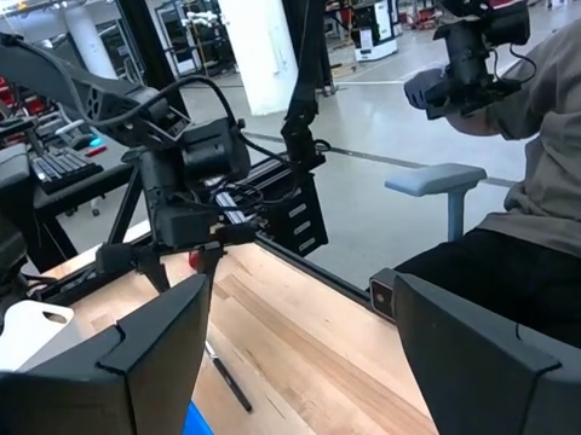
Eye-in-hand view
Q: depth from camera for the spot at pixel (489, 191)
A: Looks like 211.5 centimeters.
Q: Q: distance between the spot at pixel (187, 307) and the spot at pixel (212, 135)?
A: Just about 37.3 centimeters.
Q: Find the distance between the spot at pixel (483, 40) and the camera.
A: About 59.4 centimeters from the camera.
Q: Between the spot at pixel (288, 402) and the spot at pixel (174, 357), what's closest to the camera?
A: That would be the spot at pixel (174, 357).
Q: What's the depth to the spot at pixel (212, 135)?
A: Approximately 43.3 centimeters.
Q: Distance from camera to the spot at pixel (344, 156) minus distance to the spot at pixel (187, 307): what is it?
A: 296.7 centimeters, approximately.
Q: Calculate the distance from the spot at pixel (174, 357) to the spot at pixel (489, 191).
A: It's about 230.5 centimeters.
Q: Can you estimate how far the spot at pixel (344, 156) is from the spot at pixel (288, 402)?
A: My estimate is 278.2 centimeters.
